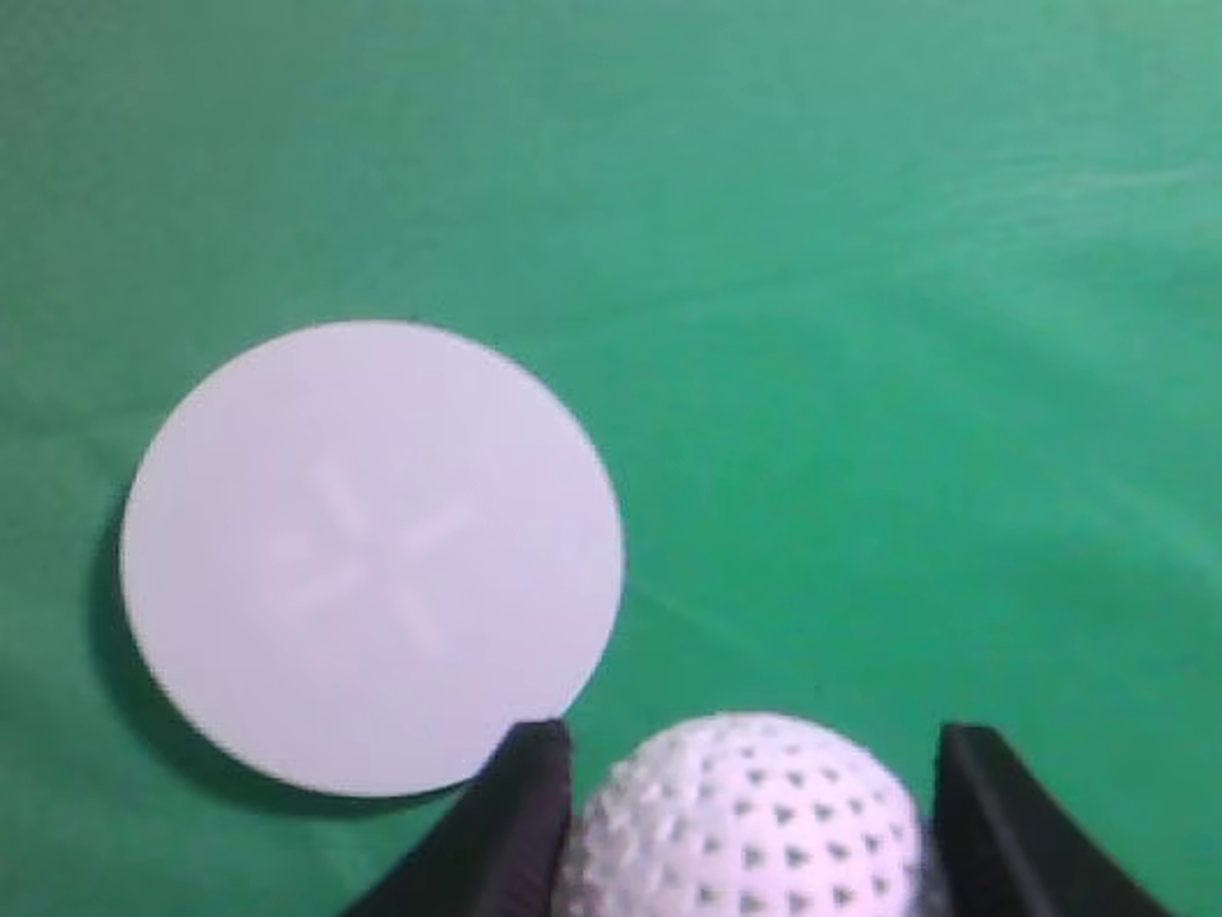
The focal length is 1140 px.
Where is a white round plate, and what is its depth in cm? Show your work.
Pixel: (373, 549)
Edges: (168, 692), (572, 418)
Size in pixels = sqrt((572 - 168)^2 + (692 - 418)^2) = 488 px
Actual size ≈ 11.9 cm
Distance = focal length * actual size / size in pixels = 1140 * 11.9 / 488 = 27.8 cm
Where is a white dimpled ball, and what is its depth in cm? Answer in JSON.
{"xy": [753, 915], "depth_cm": 9.4}
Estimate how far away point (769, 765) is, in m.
0.102
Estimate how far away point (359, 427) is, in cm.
28.4
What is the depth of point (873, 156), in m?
0.290
